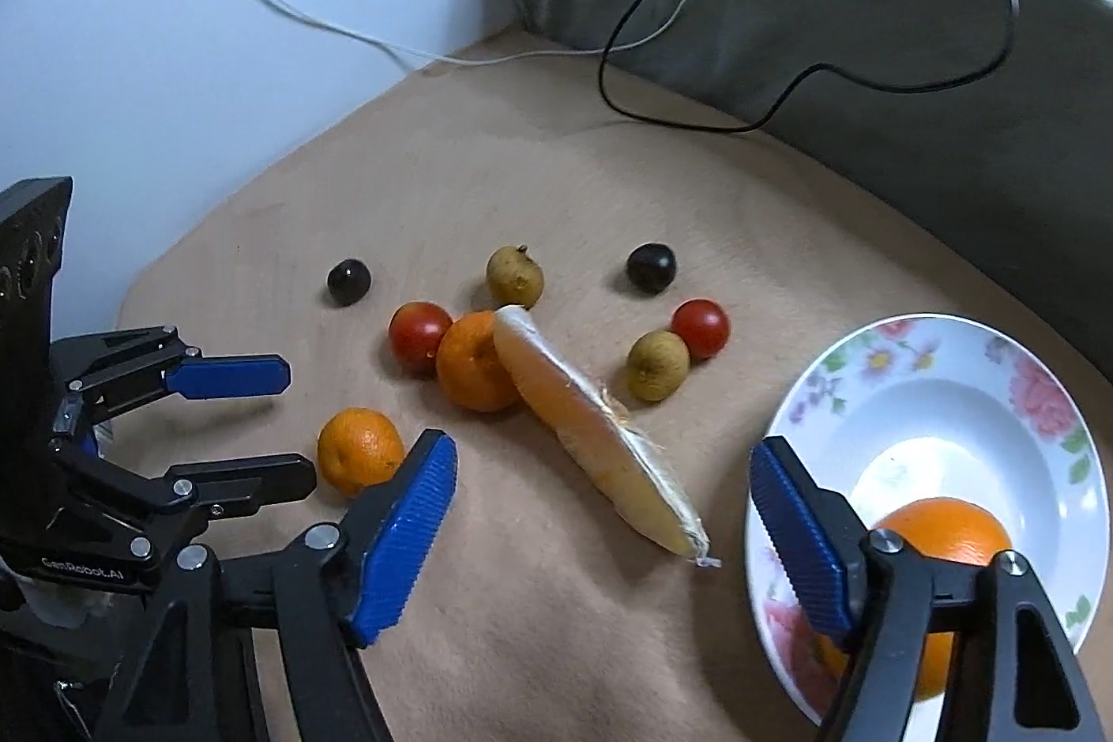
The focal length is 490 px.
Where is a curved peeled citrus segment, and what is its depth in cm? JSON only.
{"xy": [623, 462], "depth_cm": 15.5}
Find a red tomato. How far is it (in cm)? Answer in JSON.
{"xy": [702, 323], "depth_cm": 19.7}
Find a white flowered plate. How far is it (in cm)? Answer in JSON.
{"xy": [921, 405], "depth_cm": 17.1}
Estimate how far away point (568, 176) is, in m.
0.284
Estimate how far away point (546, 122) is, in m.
0.321
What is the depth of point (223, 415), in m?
0.196
